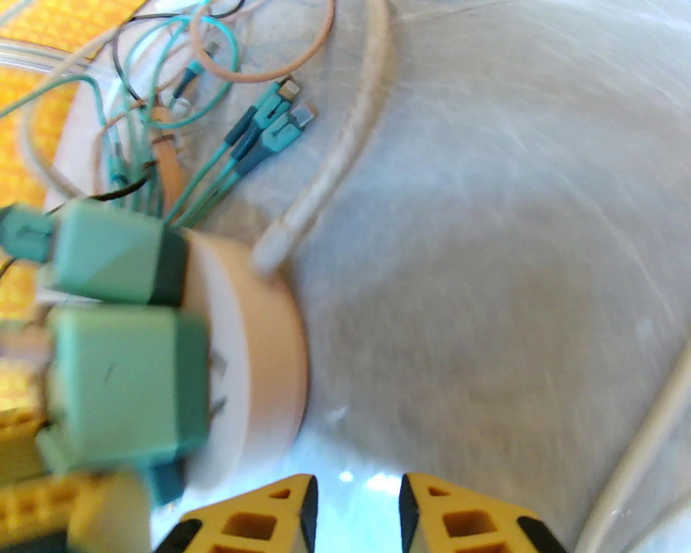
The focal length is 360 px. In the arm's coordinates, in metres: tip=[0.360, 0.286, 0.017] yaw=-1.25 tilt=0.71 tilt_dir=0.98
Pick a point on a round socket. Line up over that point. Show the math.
Round socket: at (270, 346)
Spot straight below the gripper: (379, 457)
Offset right in the image ~ -0.026 m
Offset up in the image ~ 0.035 m
Image right, in the arm's axes = (cos(yaw), sin(yaw)) = (cos(-1.25), sin(-1.25)) = (0.315, -0.949)
Image up, in the arm's axes = (-sin(yaw), cos(yaw)) = (0.949, 0.315)
Move = offset right * image right + offset up * image up = -0.026 * (0.315, -0.949) + 0.035 * (0.949, 0.315) = (0.025, 0.036) m
New position = tip + move = (0.360, 0.286) + (0.025, 0.036) = (0.385, 0.322) m
Length of the move = sqrt(0.025**2 + 0.036**2) = 0.044 m
Lined up before the move (within 0.02 m)? 0.044 >= 0.02, so no
